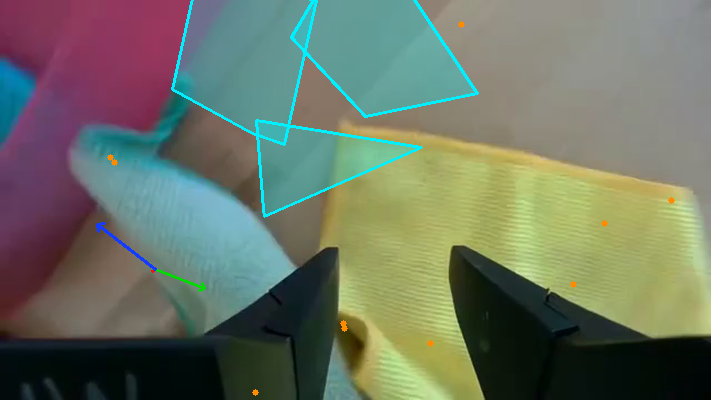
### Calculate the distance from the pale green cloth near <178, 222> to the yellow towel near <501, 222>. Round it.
My estimate is 5 in.

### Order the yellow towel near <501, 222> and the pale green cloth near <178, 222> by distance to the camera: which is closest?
Should be the pale green cloth.

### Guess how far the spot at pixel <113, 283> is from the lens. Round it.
The depth is 7 in.

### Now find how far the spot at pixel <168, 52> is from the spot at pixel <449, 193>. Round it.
Straight line: 5 in.

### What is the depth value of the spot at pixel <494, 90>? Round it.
Estimated at 6 in.

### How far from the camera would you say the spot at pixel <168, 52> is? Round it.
Close to 6 in.

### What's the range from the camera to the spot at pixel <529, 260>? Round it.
6 in from the camera.

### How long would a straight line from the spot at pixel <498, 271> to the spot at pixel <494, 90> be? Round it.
~4 in

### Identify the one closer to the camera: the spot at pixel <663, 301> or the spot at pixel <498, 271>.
I'd say the spot at pixel <498, 271>.

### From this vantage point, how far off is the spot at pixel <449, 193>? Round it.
Estimated at 6 in.

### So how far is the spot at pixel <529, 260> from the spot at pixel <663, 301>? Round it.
Close to 3 in.

